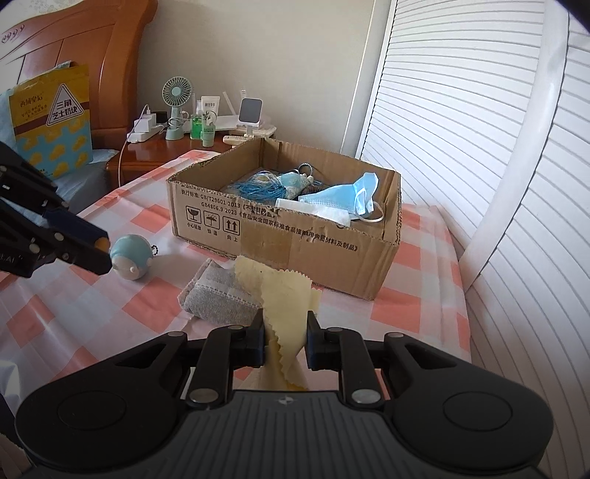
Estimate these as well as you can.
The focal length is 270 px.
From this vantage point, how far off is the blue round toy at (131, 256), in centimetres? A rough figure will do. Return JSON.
{"value_cm": 24}
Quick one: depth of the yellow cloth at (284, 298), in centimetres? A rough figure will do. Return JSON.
{"value_cm": 13}
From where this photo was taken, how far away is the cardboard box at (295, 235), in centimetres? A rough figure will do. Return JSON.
{"value_cm": 26}
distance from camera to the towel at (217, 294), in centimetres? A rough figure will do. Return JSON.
{"value_cm": 25}
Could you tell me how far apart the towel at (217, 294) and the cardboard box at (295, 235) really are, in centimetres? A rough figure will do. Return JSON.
{"value_cm": 9}
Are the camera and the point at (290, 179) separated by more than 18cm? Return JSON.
{"value": true}
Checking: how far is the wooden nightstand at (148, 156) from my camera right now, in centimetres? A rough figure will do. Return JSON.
{"value_cm": 67}
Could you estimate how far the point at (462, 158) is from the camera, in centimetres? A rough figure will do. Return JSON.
{"value_cm": 43}
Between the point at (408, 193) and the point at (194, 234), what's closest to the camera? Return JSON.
{"value": "point at (194, 234)"}
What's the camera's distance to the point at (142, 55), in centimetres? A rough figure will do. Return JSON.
{"value_cm": 75}
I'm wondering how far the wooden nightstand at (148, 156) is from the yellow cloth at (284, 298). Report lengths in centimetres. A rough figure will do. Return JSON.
{"value_cm": 73}
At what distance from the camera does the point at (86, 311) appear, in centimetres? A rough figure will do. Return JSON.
{"value_cm": 22}
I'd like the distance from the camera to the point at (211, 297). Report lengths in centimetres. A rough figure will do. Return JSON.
{"value_cm": 24}
